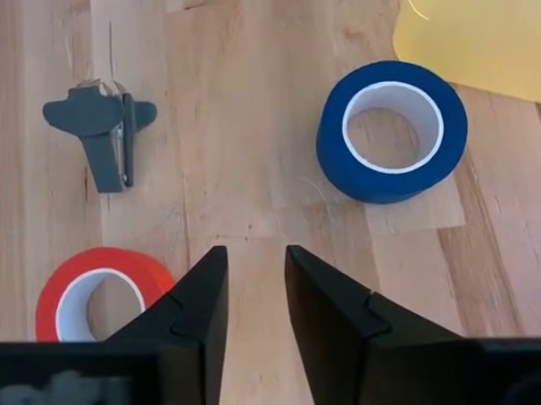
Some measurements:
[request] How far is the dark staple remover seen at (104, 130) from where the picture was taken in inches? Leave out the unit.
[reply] 6.5
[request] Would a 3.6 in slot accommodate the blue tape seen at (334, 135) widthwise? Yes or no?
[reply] yes
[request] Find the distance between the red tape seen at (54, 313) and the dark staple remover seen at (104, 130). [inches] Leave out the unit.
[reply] 3.4
